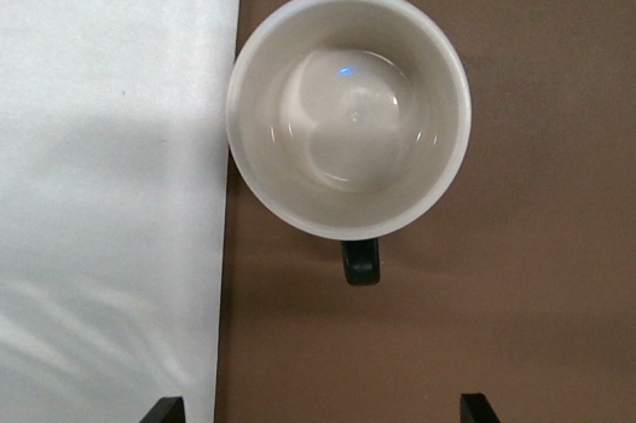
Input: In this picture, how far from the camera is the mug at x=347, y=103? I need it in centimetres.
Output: Close to 25.9 cm.
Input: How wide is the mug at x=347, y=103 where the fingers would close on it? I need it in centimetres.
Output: 9.9 cm or so.
